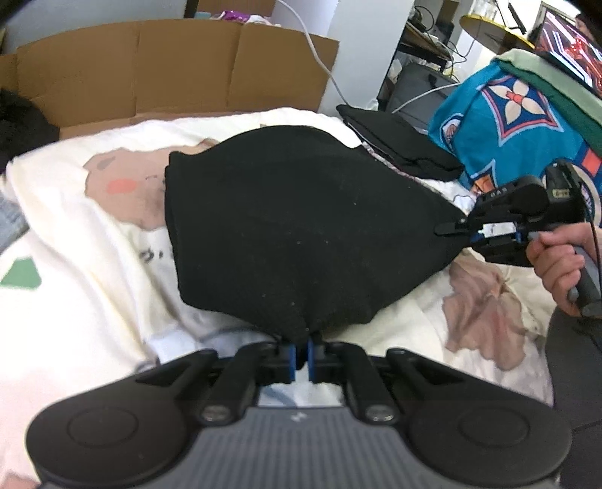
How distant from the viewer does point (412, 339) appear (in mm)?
215

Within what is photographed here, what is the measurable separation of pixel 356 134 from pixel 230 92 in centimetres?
29.8

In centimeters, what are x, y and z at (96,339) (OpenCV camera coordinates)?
(-14.0, 5.1, 15.2)

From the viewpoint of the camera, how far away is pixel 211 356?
0.092 m

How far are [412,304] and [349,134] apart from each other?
1.437 ft

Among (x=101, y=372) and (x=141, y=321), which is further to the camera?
(x=141, y=321)

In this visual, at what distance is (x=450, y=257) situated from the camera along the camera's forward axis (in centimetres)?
27.2

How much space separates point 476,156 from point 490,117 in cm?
11.4

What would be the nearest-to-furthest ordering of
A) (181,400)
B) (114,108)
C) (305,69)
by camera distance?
(181,400), (114,108), (305,69)

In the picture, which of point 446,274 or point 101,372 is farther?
point 446,274

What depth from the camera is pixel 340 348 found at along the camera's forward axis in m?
0.102

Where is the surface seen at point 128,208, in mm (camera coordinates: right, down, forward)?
(-176, -59, 246)

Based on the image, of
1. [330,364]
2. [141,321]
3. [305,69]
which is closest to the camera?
[330,364]

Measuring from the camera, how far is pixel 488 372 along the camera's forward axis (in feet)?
0.696

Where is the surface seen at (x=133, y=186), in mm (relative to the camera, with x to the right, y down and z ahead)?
(-189, -91, 272)

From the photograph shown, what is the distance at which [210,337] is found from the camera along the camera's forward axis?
0.608ft

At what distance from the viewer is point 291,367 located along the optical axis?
0.097 metres

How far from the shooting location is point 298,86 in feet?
1.868

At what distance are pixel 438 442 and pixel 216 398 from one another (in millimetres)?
56

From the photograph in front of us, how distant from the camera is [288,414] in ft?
0.202

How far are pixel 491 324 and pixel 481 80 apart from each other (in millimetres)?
590

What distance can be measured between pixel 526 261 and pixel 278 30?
61.9 centimetres

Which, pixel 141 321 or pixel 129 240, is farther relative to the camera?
pixel 129 240
